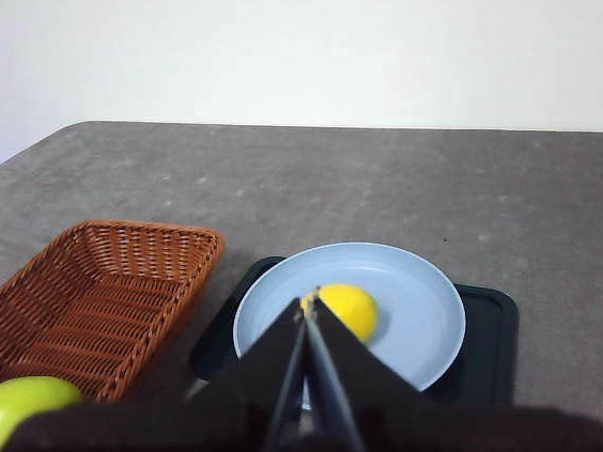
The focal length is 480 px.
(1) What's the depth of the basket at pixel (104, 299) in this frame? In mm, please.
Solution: 514
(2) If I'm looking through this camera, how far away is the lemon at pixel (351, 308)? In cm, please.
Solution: 39.1
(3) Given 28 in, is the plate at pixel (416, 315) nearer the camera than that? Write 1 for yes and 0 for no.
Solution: 1
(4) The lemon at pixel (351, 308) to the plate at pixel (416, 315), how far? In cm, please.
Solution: 7.6
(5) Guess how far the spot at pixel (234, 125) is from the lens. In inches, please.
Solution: 35.1
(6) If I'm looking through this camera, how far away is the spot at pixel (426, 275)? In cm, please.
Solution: 45.0
